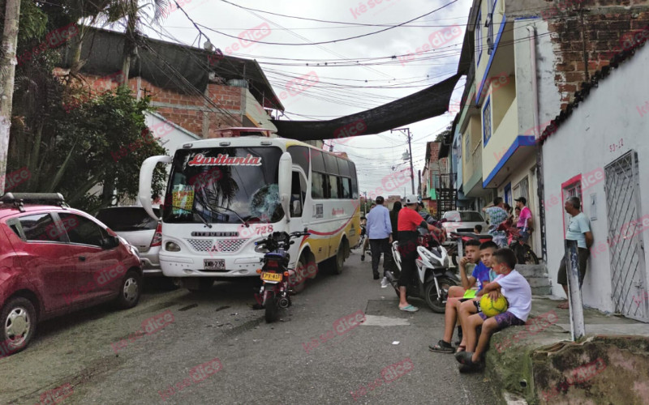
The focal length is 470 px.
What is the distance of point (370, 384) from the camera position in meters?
4.12

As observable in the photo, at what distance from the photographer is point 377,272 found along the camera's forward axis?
416 inches

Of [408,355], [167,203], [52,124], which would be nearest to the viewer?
[408,355]

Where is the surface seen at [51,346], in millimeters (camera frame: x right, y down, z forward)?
(-3187, 1681, 5469)

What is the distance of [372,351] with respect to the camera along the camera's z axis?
509 cm

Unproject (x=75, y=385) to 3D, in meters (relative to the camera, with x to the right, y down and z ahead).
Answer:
(-2.23, 1.64, 4.18)

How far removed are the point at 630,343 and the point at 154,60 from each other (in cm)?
2124

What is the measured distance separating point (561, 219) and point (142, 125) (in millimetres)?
9322

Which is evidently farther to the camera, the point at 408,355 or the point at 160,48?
the point at 160,48

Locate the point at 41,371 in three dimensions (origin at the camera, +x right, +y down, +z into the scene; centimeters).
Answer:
(-278, 167, 461)

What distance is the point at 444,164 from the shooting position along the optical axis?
5172 centimetres

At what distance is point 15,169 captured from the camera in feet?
29.2

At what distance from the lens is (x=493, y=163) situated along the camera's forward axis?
14.0m

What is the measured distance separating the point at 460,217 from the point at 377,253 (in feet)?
24.6

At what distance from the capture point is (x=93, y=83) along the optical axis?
65.1 feet

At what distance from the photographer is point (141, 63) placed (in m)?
20.8

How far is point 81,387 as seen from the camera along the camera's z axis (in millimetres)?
4137

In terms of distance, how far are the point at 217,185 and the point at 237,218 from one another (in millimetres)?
745

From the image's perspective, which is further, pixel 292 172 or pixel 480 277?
pixel 292 172

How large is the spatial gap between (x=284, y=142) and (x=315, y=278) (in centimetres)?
395

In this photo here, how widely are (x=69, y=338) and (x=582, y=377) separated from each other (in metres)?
5.61

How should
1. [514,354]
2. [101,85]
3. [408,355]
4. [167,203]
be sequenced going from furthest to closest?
[101,85], [167,203], [408,355], [514,354]

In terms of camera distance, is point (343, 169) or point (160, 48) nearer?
point (343, 169)
